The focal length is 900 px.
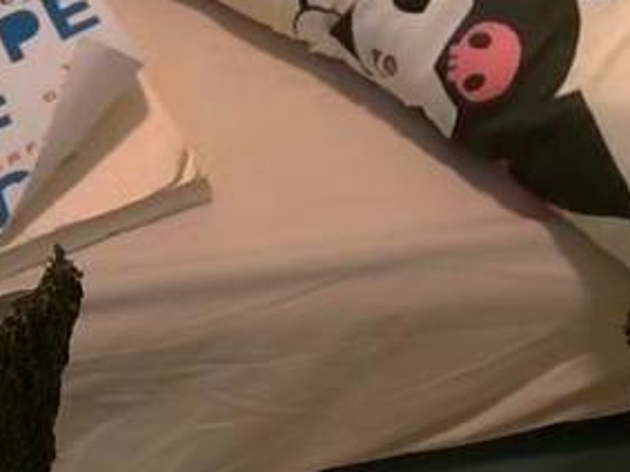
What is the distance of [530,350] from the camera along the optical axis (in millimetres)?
533

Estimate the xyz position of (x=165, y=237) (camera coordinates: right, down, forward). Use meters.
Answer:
(-0.077, 0.001, 0.466)

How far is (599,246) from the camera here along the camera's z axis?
18.46 inches

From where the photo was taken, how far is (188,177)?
472mm

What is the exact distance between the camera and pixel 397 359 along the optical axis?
521mm

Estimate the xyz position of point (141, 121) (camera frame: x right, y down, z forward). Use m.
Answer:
(-0.095, -0.063, 0.491)

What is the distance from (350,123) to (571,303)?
0.158 m

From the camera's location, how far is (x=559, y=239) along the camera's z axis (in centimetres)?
48.6

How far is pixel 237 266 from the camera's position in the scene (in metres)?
0.464

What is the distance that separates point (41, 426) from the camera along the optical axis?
3.77 inches

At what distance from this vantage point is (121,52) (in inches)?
18.33

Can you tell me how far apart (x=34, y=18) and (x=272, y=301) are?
0.227 metres

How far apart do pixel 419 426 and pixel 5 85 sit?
0.323 m

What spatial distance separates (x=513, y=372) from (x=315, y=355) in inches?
4.95

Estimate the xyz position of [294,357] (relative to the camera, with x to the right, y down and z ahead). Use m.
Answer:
(-0.012, 0.067, 0.505)

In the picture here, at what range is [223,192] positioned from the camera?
483 mm

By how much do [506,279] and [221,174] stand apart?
163 millimetres

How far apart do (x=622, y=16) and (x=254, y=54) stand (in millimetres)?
210
